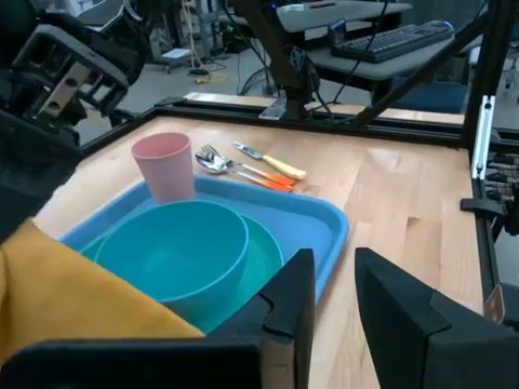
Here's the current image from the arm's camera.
(1) Looking at this image, which object is farther from the gripper's fingertips: the bowl at [173, 252] or the orange napkin at [34, 295]?
Solution: The bowl.
(2) If the tray at [306, 223] is your reference, is the orange napkin at [34, 295] up or down in this image?
Solution: Down.
(3) Which way must the bowl at [173, 252] move to reach the tray at [306, 223], left or right?
Solution: Right.
(4) in terms of distance from the camera, is the orange napkin at [34, 295] farther or closer than the tray at [306, 223]?
Solution: Closer.
